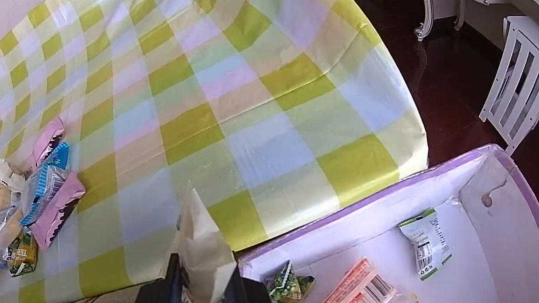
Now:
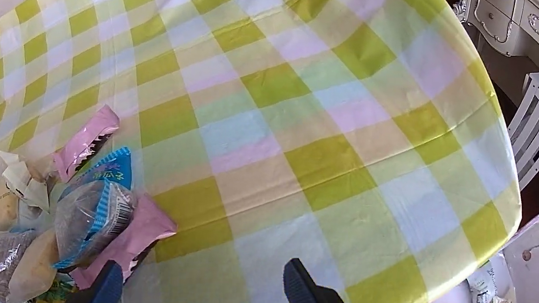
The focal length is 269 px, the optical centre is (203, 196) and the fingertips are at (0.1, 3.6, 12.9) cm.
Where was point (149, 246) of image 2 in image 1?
[70, 203]
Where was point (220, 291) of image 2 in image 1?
[106, 227]
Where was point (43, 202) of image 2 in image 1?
[21, 188]
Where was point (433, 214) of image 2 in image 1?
[280, 153]
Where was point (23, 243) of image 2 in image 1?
[8, 216]
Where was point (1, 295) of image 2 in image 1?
out of view
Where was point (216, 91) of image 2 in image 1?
[130, 89]
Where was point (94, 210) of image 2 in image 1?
[38, 183]
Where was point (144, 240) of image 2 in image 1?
[65, 199]
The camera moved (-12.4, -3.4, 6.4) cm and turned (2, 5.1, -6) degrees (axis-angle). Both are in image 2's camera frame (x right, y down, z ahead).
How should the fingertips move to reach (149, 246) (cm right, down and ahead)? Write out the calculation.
Same point in image 1: (70, 203)
Lens distortion: too large to triangulate
Depth ≈ 18.0 cm
Right of the camera = (x - centre x) × depth / focal length = (149 - 203) × 18.0 / 269 = -3.6 cm
Down from the camera = (y - centre y) × depth / focal length = (246 - 196) × 18.0 / 269 = 3.3 cm
Offset = (right, down, depth) - fingertips = (-3.6, 3.3, 18.0) - (0.1, 3.6, 12.9) = (-3.7, -0.3, 5.1) cm
Would the fingertips close on that exact spot? no
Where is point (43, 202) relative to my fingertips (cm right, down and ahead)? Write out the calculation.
Same point in image 1: (21, 188)
Lens distortion: too large to triangulate
Depth ≈ 23.0 cm
Right of the camera ≈ -15.7 cm
Down from the camera ≈ 0.7 cm
Offset = (right, down, depth) - fingertips = (-15.7, 0.7, 23.0) - (0.1, 3.6, 12.9) = (-15.8, -2.9, 10.1) cm
Would the fingertips close on that exact spot? no
